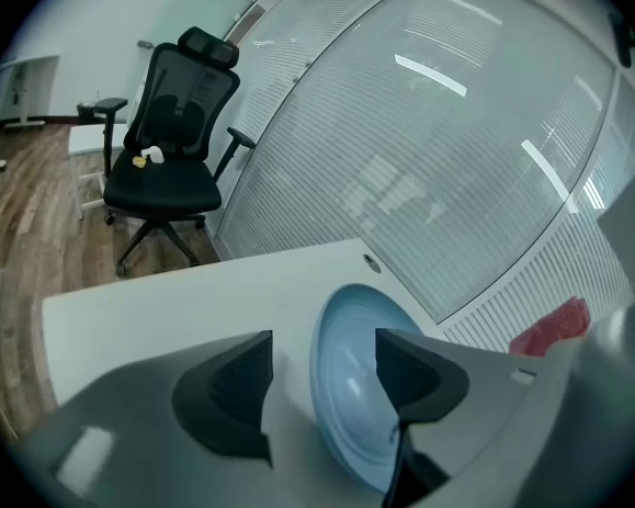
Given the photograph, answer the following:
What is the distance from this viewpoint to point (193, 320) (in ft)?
0.336

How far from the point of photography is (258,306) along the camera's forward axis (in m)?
0.146

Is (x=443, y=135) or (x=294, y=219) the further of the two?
(x=294, y=219)

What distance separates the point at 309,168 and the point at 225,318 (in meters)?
0.633

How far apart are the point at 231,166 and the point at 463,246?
45.27 inches

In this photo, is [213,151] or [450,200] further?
[213,151]

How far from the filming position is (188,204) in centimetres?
59.3

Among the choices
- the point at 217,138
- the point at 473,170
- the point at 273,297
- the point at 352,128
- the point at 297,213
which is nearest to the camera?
the point at 273,297

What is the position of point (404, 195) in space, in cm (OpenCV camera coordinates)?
(26.2, -17.8, 45.0)

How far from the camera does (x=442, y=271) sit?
423 mm

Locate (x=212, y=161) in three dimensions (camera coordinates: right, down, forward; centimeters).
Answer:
(-71.6, -61.7, 93.7)

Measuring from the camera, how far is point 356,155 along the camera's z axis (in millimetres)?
501

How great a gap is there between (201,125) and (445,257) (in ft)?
4.367

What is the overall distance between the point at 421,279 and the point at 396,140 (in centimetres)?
44.5

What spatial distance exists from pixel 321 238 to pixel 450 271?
452 mm

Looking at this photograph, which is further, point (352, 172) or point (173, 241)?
point (173, 241)

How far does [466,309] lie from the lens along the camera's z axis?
0.375m

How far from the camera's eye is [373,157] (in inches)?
18.70

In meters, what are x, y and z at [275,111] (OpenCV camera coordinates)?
(-0.208, -0.678, 0.637)

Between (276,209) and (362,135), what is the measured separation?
0.462m

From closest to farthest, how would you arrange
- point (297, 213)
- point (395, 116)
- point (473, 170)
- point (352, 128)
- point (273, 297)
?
point (273, 297), point (473, 170), point (395, 116), point (352, 128), point (297, 213)

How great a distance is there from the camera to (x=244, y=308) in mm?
136

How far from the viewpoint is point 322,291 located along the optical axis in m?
0.222
